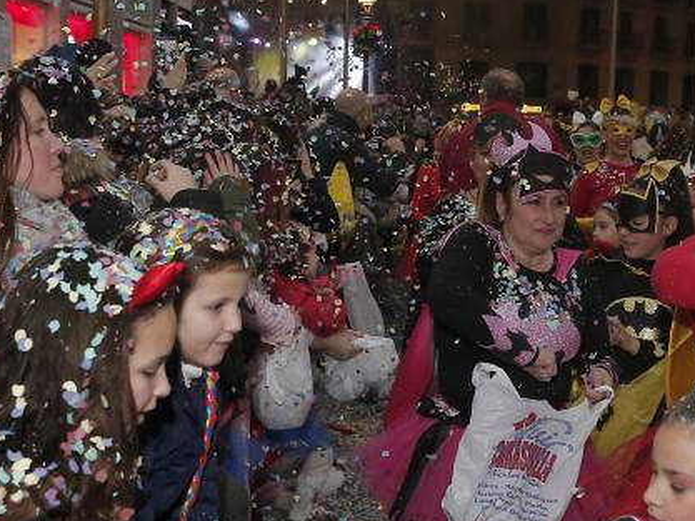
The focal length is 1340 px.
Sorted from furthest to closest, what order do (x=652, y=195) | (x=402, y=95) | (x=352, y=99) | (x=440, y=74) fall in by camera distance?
(x=440, y=74) > (x=402, y=95) > (x=352, y=99) > (x=652, y=195)

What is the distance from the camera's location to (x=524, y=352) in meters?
4.16

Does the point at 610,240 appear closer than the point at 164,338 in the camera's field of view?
No

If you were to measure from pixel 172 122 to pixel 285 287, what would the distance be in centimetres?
96

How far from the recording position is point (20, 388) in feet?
7.42

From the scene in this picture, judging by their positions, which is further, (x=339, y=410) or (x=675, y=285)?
(x=339, y=410)

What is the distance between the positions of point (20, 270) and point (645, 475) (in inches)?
93.1

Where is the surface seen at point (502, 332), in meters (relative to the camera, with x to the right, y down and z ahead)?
(0.48, 0.22, 4.19)

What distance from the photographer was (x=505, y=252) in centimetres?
437

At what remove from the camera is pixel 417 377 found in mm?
4518

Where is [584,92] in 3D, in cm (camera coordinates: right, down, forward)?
(1228, -876, 7119)

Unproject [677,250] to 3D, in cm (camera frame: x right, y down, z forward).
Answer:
(100, -3, 417)

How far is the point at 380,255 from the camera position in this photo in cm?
1403

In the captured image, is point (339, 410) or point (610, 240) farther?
point (339, 410)

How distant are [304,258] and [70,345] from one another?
4.25m

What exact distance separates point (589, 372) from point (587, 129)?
17.7ft

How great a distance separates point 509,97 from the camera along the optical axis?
26.1 ft

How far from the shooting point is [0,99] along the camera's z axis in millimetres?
3388

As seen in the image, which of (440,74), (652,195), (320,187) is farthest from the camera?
(440,74)

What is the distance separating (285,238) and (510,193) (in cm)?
203

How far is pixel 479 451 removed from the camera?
4150 millimetres

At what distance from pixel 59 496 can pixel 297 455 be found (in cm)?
438

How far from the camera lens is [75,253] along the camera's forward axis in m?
2.38
